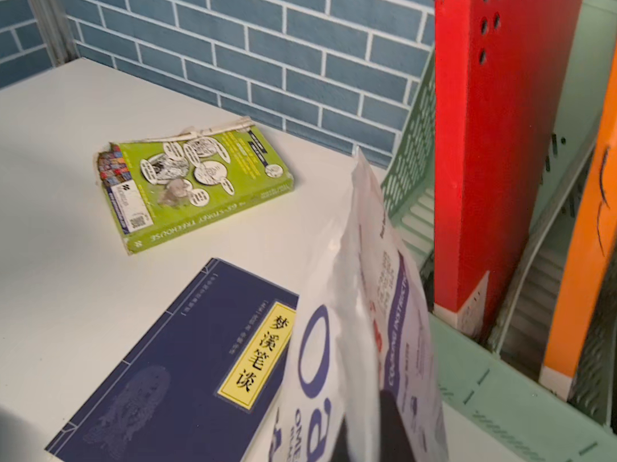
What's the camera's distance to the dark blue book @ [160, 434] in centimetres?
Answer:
approx. 29.5 cm
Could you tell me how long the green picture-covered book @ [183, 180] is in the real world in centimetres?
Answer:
approx. 19.9 cm
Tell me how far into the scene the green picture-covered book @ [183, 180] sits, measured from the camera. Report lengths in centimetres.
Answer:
approx. 45.4 cm
